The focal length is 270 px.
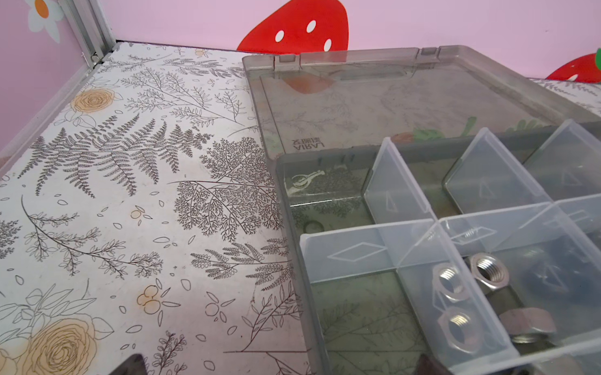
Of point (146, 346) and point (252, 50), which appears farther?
point (252, 50)

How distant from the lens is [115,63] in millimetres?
333

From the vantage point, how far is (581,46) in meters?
0.384

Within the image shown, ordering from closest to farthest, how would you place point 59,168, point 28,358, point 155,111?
point 28,358
point 59,168
point 155,111

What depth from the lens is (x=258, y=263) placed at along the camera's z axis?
0.589 ft

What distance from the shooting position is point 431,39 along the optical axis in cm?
37.5

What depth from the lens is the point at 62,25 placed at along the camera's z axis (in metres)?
0.330

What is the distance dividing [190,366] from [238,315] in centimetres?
3.5

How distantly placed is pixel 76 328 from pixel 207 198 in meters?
0.110

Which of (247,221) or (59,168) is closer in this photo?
(247,221)

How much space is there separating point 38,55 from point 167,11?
0.500 ft

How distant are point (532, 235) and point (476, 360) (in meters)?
0.086

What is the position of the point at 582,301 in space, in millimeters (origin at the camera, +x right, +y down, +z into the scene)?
(144, 55, 145)

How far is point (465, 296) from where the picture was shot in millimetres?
124

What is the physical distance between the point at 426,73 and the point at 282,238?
278 millimetres

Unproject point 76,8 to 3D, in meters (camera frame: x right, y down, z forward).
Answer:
(-0.274, -0.204, 0.335)

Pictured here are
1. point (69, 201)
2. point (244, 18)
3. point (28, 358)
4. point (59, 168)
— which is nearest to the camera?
point (28, 358)

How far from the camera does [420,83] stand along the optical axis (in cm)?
33.3

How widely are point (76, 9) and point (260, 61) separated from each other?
233 millimetres

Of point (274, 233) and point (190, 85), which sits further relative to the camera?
point (190, 85)

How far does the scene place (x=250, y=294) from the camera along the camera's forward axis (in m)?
0.166

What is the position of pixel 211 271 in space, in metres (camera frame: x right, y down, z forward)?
(-0.059, 0.053, 0.174)

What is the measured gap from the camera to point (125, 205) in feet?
0.663
